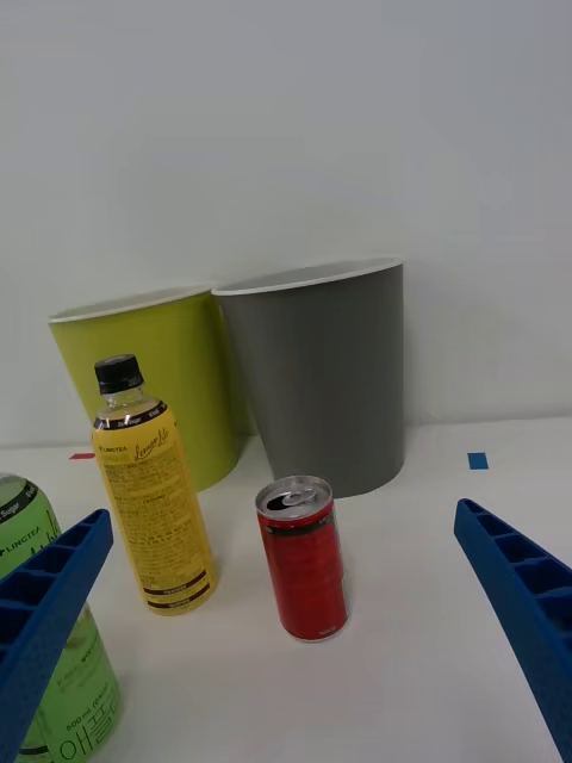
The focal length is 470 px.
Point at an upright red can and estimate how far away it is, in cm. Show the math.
Pixel: (303, 558)
Endpoints: (290, 477), (314, 641)
Size in the image = sqrt((314 - 290)**2 + (641 - 477)**2) = 166 px
Real size ~ 11.3 cm
Distance = focal length * real size / size in the image = 470 * 11.3 / 166 = 32.0 cm
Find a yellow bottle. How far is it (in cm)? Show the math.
Pixel: (153, 501)
Endpoints: (108, 357), (192, 609)
Size in the image = sqrt((192 - 108)**2 + (609 - 357)**2) = 266 px
Real size ~ 20.9 cm
Distance = focal length * real size / size in the image = 470 * 20.9 / 266 = 36.9 cm
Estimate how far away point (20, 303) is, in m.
0.707
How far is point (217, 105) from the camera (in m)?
0.549
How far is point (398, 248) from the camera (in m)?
0.561
